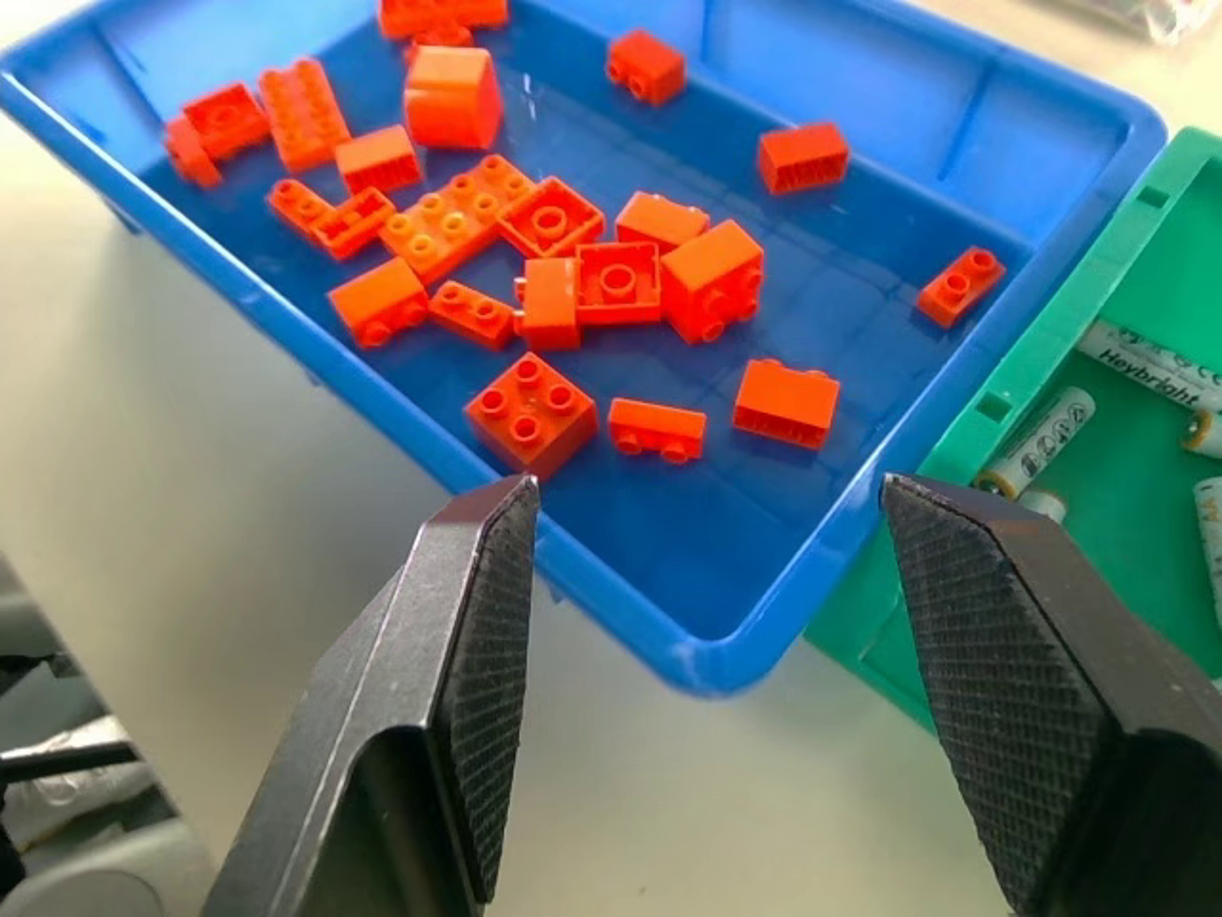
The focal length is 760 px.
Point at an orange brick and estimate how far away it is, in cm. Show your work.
Position in the image: (531, 415)
Opposite edges: (497, 379), (569, 455)
Size in pixels = √((569 - 497)² + (455 - 379)²) = 105 px
True size ≈ 3.3 cm
Distance = focal length · true size / size in pixels = 760 · 3.3 / 105 = 23.9 cm
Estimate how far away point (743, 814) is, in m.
0.198
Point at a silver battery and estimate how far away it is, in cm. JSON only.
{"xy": [1207, 491], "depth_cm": 21.8}
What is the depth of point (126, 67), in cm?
29.5
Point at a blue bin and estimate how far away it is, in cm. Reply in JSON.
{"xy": [707, 562], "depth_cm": 22.0}
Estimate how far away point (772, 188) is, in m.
0.283
